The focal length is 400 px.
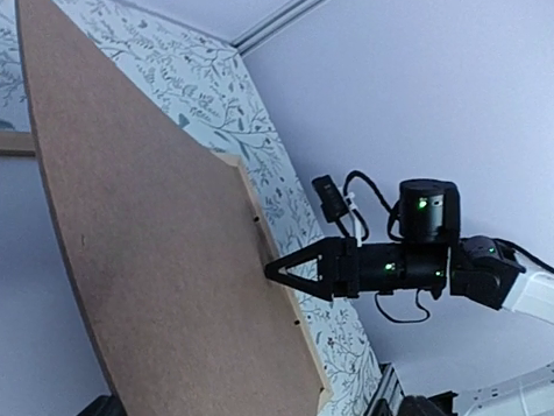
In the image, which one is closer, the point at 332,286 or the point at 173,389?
the point at 173,389

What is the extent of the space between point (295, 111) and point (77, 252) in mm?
724

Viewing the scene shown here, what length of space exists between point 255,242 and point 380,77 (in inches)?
17.40

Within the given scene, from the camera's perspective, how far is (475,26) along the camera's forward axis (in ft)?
2.010

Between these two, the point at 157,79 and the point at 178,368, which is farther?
the point at 157,79

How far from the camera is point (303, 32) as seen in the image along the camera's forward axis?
2.485 ft

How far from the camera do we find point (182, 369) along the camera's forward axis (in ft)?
0.435

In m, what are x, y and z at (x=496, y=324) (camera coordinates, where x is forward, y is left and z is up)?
(0.644, -0.412, -0.214)

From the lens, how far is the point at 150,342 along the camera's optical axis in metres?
0.119

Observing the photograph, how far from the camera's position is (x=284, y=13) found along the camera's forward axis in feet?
2.431

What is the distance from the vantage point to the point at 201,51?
0.620 m

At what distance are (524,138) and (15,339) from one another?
0.752m

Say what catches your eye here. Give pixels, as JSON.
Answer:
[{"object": "board", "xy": [171, 295]}]

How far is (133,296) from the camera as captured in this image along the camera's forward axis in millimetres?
119

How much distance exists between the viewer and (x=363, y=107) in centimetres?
72.3

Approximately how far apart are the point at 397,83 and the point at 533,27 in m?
0.288

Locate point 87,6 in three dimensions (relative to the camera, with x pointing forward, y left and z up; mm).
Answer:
(414, 233, 254)

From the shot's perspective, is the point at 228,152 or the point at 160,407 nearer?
the point at 160,407
